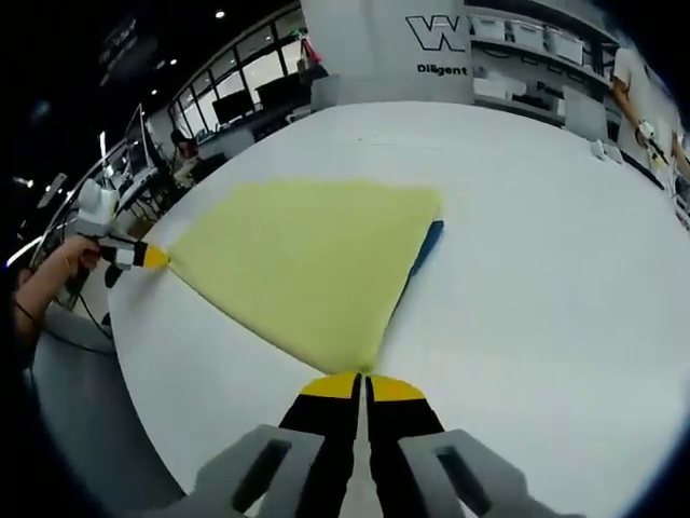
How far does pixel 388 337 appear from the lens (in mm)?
147

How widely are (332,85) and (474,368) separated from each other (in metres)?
2.355

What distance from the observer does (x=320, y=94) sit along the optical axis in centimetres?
172.6

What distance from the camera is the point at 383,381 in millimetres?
96

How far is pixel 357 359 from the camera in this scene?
0.134 meters

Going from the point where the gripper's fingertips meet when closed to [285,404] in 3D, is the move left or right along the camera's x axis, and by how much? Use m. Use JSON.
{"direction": "left", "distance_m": 0.059}

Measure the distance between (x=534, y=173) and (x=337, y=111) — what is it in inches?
32.31

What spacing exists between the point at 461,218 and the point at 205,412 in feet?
0.970

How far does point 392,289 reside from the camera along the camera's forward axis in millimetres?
164

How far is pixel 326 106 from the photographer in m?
1.750

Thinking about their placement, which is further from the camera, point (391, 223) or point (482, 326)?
point (391, 223)

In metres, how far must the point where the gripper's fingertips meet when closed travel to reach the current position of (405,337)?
0.029

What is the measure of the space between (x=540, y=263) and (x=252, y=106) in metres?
3.272

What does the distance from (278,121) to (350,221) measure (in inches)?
90.09

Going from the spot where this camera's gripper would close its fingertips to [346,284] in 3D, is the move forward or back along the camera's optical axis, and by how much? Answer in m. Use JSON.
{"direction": "forward", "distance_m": 0.050}

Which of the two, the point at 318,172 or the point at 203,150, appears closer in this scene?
the point at 318,172

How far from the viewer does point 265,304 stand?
0.184m

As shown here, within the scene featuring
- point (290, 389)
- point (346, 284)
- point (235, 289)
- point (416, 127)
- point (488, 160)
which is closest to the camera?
point (290, 389)

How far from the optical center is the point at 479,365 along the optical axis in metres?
0.121

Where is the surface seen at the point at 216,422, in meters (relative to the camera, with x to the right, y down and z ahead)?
(-0.107, 0.115, 0.118)

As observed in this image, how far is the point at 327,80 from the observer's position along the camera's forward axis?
5.303 ft

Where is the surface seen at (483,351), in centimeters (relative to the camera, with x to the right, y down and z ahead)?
(8.2, 5.3, 12.6)

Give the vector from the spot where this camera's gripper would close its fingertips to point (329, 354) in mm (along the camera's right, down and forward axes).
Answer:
(-30, 0, 14)

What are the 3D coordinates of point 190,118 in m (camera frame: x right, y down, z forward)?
(-3.984, -3.615, 3.354)

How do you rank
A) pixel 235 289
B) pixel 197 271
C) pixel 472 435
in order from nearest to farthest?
pixel 472 435, pixel 235 289, pixel 197 271

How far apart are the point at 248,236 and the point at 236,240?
0.020m

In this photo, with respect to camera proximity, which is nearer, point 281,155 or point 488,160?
point 488,160
